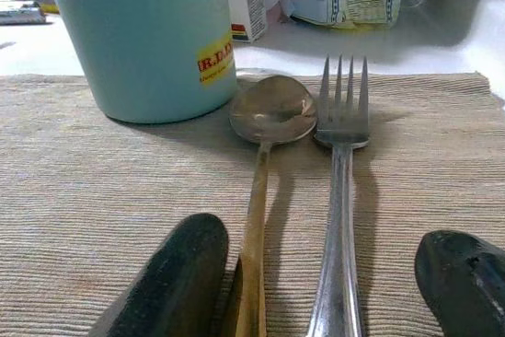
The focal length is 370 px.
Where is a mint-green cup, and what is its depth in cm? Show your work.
Position in the image: (147, 54)
Opposite edges: (79, 62), (235, 62)
Span in pixels = 235 - 79 = 156 px
True span ≈ 6.4 cm
Depth = focal length × true span / span in pixels = 370 × 6.4 / 156 = 15.2 cm
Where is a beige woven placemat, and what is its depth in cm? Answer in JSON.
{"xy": [110, 202], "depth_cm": 12.3}
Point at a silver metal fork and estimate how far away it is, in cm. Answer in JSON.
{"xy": [338, 275], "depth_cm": 9.6}
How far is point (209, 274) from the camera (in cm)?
8.1
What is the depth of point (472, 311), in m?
0.07
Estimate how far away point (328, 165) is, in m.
0.14
